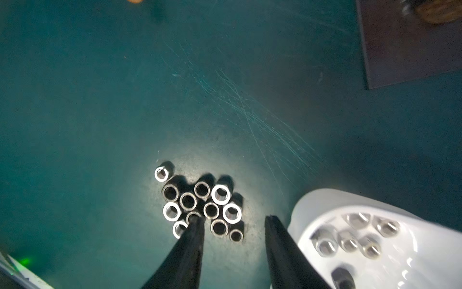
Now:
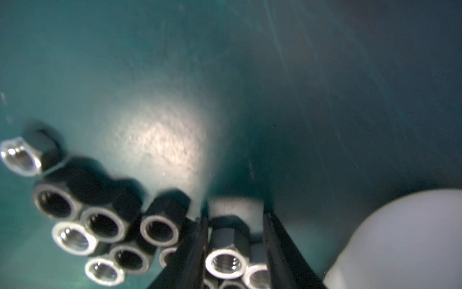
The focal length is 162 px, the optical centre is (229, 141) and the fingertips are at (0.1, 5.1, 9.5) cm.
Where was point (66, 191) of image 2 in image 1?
[176, 186]
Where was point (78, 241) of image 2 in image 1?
[172, 215]
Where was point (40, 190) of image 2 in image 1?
[166, 186]
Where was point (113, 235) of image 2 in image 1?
[192, 206]
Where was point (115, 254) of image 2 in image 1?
[188, 217]
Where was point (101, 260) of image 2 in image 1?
[180, 222]
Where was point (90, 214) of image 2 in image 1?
[183, 196]
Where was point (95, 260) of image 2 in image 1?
[178, 222]
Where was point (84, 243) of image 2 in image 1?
[175, 213]
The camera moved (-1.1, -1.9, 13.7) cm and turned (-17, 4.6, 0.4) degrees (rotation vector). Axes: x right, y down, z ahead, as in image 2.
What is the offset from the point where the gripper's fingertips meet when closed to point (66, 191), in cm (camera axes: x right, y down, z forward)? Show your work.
In image 1: (176, 186)
Lens distortion: small
Without the rotation = (176, 186) rotated by (17, -4.6, -0.4) degrees = (164, 138)
Disparity in x = 164 - 66 = 98 px
Pixels from centre = 164 - 229 = -65 px
Depth = (focal length · move right - pixels from centre · move ahead) / disparity = (162 · (-1.1) - (-65) · 13.7) / 98 = (-178.2 - (-890.5)) / 98 = 712.3 / 98 = 7.3 cm
Right of the camera ≈ -7.4 cm
Down from the camera ≈ 2.1 cm
Offset = (right, down, depth) - fingertips = (-7.4, 2.1, 7.3) - (0.1, 5.1, 9.5) = (-7.5, -3.0, -2.2) cm
Between the fingers? no
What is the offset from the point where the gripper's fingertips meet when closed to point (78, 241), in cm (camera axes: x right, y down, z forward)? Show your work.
In image 1: (172, 215)
Lens distortion: small
Without the rotation = (172, 215) rotated by (17, -4.6, -0.4) degrees = (163, 164)
Disparity in x = 163 - 78 = 85 px
Pixels from centre = 163 - 229 = -66 px
Depth = (focal length · move right - pixels from centre · move ahead) / disparity = (162 · (-1.1) - (-66) · 13.7) / 85 = (-178.2 - (-904.2)) / 85 = 726 / 85 = 8.5 cm
Right of the camera ≈ -8.0 cm
Down from the camera ≈ 5.0 cm
Offset = (right, down, depth) - fingertips = (-8.0, 5.0, 8.5) - (0.1, 5.1, 9.5) = (-8.1, -0.1, -1.0) cm
Between the fingers? no
